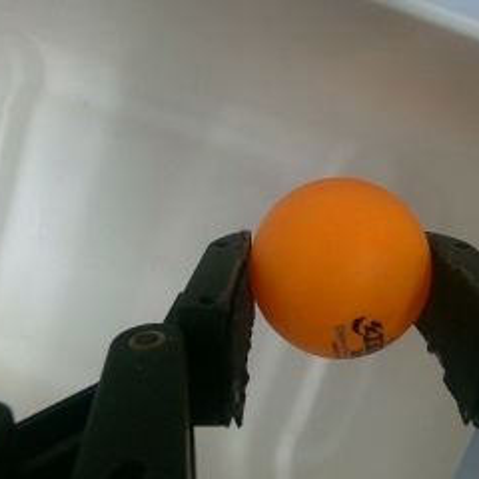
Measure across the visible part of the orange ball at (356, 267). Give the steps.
Real span ≈ 3.5 cm
Endpoints: (252, 267), (430, 267)
Span in pixels = 430 - 252 = 178 px
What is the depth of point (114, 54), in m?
0.20
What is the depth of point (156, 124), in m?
0.20
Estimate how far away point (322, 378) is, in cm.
21.6
